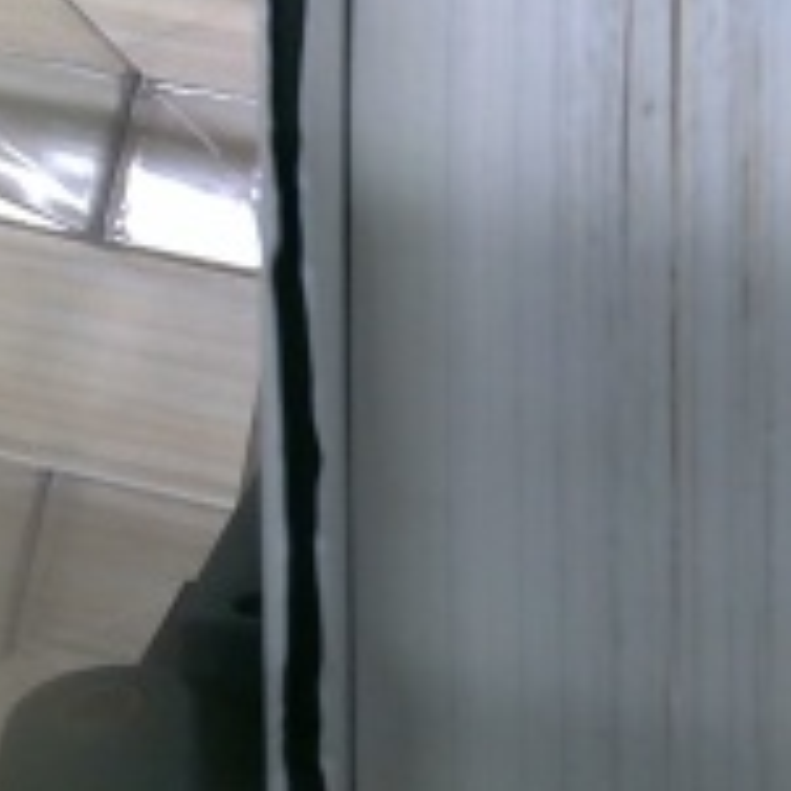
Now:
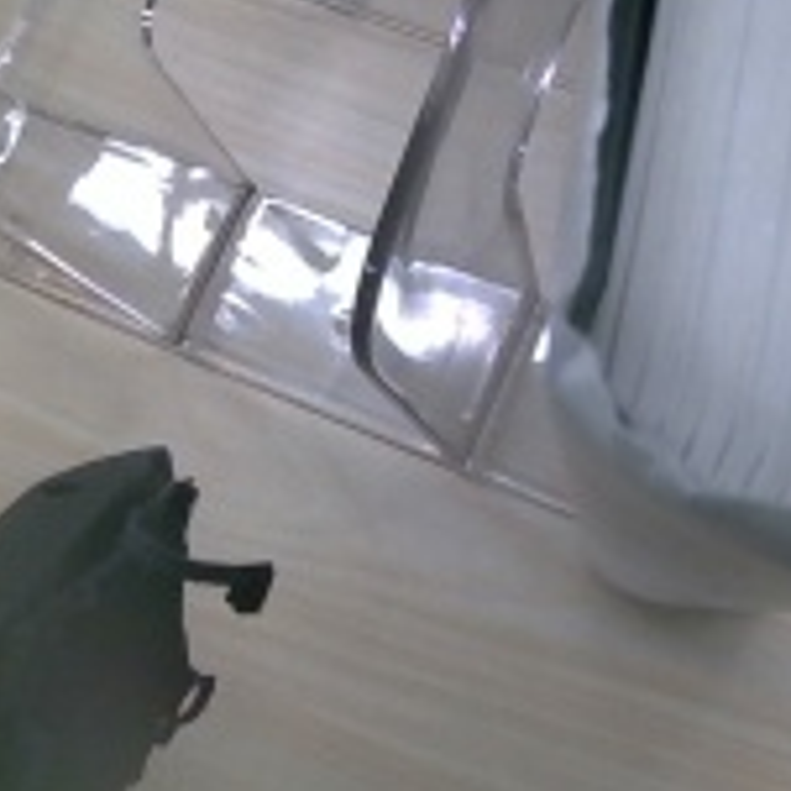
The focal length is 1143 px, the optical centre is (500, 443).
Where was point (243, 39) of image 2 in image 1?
[2, 292]
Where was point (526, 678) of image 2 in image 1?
out of view
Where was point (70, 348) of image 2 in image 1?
out of view
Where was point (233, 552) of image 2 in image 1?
out of view
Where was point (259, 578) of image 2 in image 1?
out of view
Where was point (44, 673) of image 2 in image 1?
on the gripper
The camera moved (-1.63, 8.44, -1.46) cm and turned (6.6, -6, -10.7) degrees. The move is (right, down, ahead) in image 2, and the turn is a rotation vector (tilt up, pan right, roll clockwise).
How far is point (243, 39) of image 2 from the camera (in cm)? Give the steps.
Match in image 1: (2, 292)
Lens distortion: small
With the camera's turn undone = (2, 292) rotated by (-6.6, 6, 10.7) degrees = (166, 353)
Shift in y = 353 - 39 = 314 px
Pixels from centre = 353 - 443 = -90 px
Depth = (focal length · move down - pixels from centre · move ahead) / shift = (1143 · 8.44 - (-90) · (-1.46)) / 314 = (9646.92 - 131.4) / 314 = 9515.52 / 314 = 30.3 cm
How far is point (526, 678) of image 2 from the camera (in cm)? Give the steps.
Match in image 1: out of view, so can't triangulate
Depth ≈ 27.0 cm
